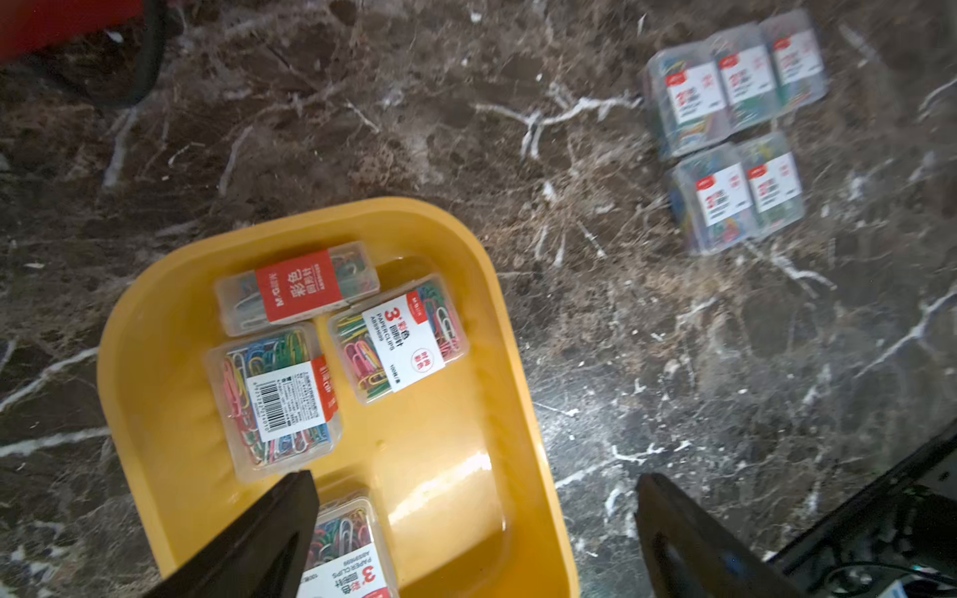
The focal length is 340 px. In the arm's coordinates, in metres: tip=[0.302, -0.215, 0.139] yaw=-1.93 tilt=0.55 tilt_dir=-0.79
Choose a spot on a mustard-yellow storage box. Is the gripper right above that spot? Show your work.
Mustard-yellow storage box: pixel (439, 429)
Going straight down, the gripper lands at: (426, 387)
Error right in the image: about 0.009 m
Error up in the image: about -0.027 m
Image right, in the arm's axes = (cos(yaw), sin(yaw)) = (cos(-1.93), sin(-1.93)) = (-0.352, -0.936)
Image up, in the arm's axes = (-sin(yaw), cos(yaw)) = (0.936, -0.352)
Move = error right * image right + error up * image up = 0.009 * (-0.352, -0.936) + (-0.027) * (0.936, -0.352) = (-0.028, 0.001) m
Target = tip + move = (0.302, -0.215) + (-0.028, 0.001) = (0.274, -0.214) m
Length of the move = sqrt((-0.028)^2 + 0.001^2) = 0.028 m
Lined up (within 0.02 m)? 0.028 >= 0.02, so no
